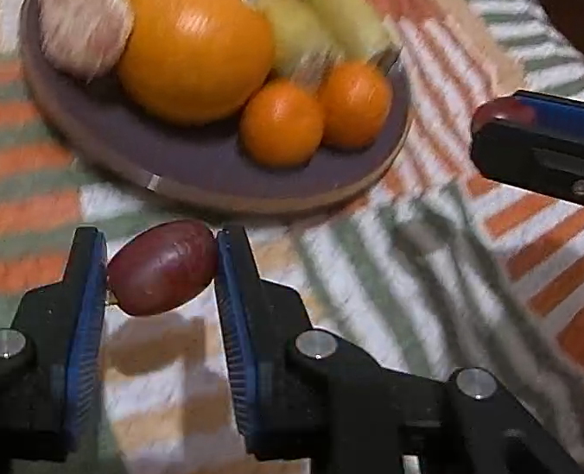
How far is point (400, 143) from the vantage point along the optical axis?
240 mm

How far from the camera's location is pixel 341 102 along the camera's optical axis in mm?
220

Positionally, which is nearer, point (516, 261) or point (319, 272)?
point (319, 272)

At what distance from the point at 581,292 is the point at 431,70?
0.519 ft

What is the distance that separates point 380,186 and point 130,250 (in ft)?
0.487

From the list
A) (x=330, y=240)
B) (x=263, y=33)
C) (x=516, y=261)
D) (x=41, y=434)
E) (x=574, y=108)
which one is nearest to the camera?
(x=41, y=434)

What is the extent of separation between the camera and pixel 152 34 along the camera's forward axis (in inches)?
7.03

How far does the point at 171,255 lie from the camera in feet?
0.373

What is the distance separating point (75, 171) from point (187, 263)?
10.4 cm

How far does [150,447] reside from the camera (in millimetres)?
158

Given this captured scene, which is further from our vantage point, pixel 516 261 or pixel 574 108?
pixel 516 261

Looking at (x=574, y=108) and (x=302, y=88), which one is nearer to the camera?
(x=574, y=108)

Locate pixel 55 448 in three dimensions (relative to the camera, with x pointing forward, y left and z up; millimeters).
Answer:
(71, 33, -34)

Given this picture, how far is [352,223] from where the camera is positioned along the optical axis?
0.739ft

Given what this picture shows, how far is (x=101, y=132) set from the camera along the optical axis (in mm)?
190

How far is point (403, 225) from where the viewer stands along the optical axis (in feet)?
0.771

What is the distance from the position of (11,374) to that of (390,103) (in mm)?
200

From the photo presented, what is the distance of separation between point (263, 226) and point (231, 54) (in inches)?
2.71

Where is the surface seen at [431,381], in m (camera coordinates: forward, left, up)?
(0.087, -0.024, -0.025)

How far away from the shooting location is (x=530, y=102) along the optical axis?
168 mm

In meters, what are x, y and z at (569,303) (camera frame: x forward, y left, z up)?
(0.255, -0.149, -0.043)

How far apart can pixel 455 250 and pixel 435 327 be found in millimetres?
44

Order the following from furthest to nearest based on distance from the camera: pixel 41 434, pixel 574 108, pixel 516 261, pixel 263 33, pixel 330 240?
pixel 516 261 → pixel 330 240 → pixel 263 33 → pixel 574 108 → pixel 41 434
